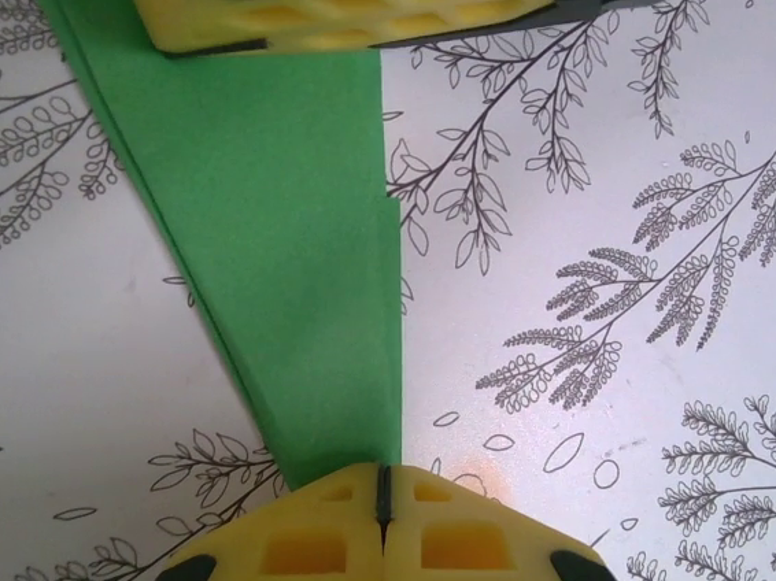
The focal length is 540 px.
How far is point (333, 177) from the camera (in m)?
0.096
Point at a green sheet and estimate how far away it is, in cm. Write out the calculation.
Position in the image: (252, 155)
Edge pixels: (166, 240), (380, 129)
Apparent size = √((380 - 166)² + (240 - 129)²) = 241 px
Actual size ≈ 4.4 cm
Distance from the camera = focal length · actual size / apparent size = 540 · 4.4 / 241 = 9.9 cm
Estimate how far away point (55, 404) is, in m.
0.083
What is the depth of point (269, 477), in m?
0.091
